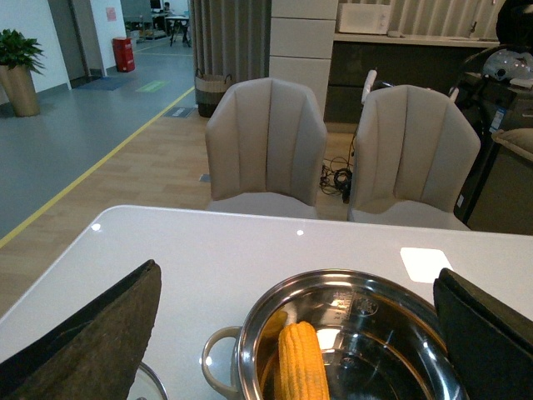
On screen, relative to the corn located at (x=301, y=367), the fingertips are higher.
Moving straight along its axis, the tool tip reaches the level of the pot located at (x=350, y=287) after 224 mm.
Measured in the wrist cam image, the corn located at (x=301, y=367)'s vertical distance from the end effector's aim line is 251 mm down.
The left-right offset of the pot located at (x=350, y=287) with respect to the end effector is 95 mm to the right.
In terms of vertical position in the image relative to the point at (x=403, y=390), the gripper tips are further up.
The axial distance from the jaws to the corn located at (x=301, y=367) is 137 mm.
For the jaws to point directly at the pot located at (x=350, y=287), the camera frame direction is down.
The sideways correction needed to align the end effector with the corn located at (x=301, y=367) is 29 mm to the right.
